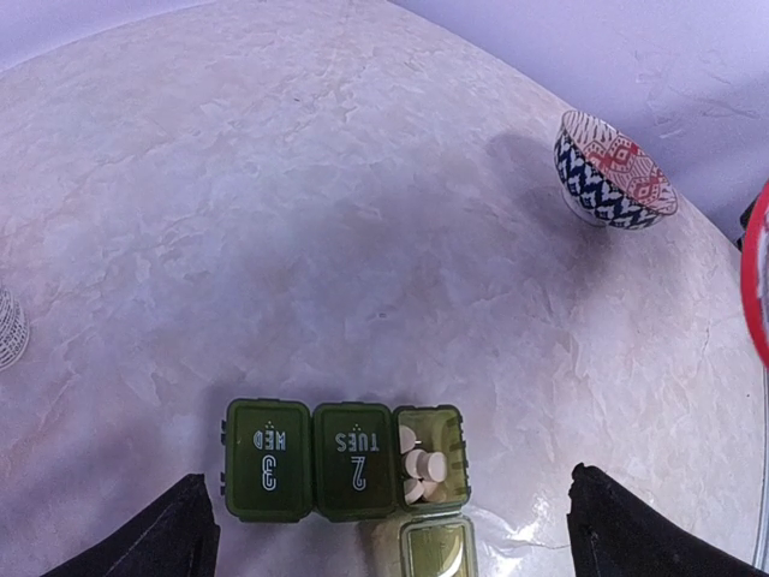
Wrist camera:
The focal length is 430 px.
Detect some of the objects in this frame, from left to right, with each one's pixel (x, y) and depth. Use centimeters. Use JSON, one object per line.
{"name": "green pill organizer", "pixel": [284, 460], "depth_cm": 12.8}
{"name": "white pill", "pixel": [407, 438], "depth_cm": 14.8}
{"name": "white pill", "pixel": [410, 460], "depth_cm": 14.4}
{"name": "white pill", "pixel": [413, 489], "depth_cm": 13.9}
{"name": "white pill", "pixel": [430, 467], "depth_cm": 14.5}
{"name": "patterned bowl", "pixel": [606, 178], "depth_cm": 25.2}

